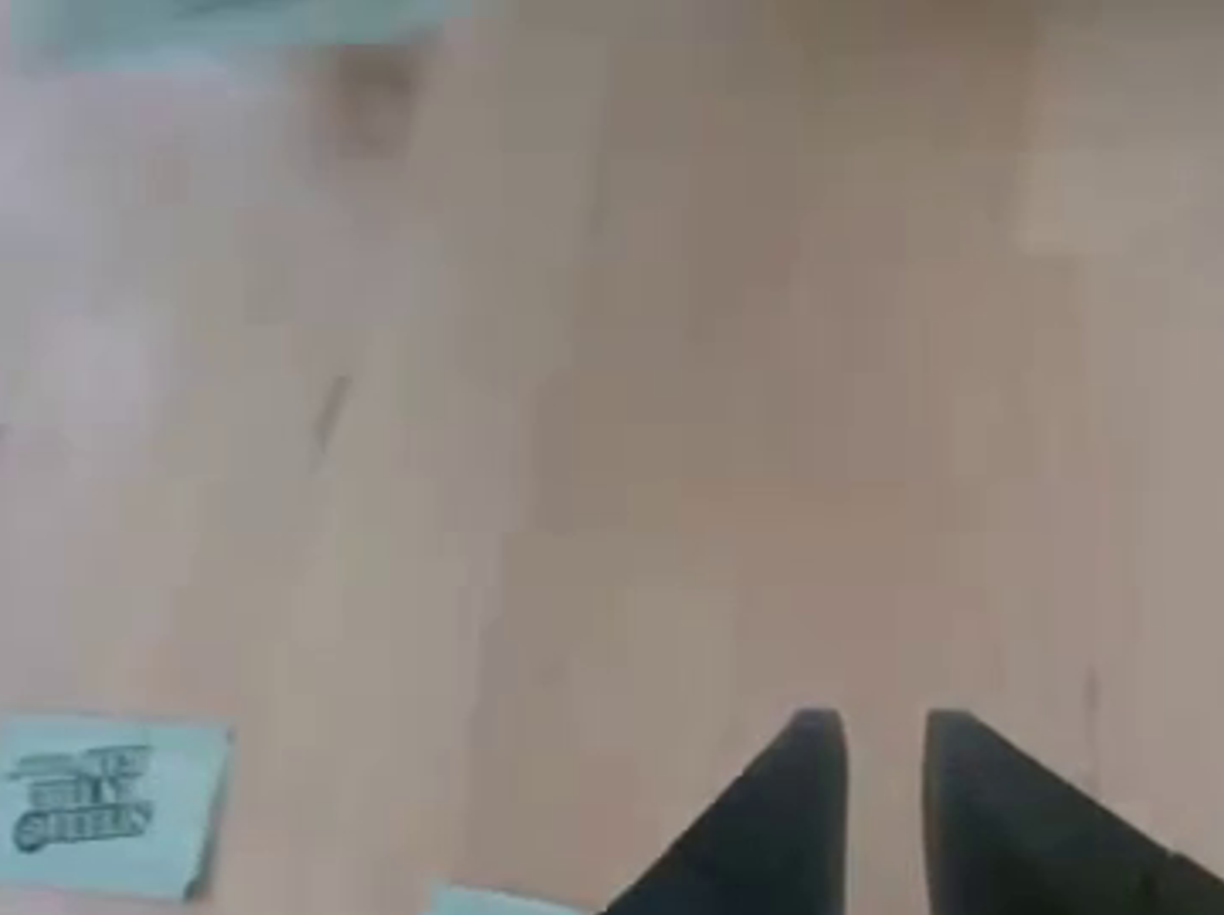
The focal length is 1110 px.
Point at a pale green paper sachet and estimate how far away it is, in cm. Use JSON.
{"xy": [96, 787], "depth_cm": 22.7}
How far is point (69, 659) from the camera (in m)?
0.238
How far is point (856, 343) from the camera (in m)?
0.219
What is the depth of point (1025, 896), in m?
0.074
